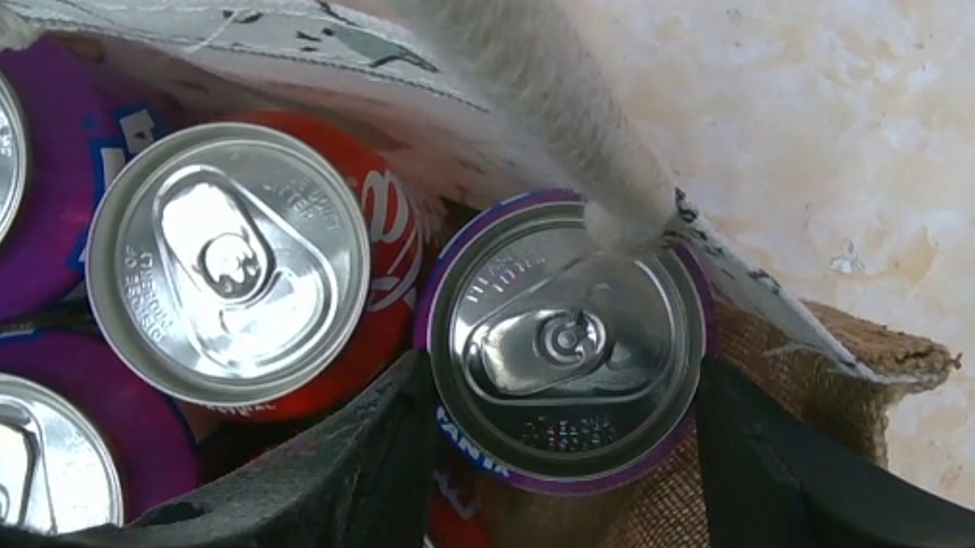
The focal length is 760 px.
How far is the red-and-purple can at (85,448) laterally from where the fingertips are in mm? Left 92 mm.
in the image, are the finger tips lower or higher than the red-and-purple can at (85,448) Higher.
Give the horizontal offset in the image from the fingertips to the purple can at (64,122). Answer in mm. Left 100 mm.
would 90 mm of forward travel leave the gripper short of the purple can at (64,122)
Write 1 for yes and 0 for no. 0
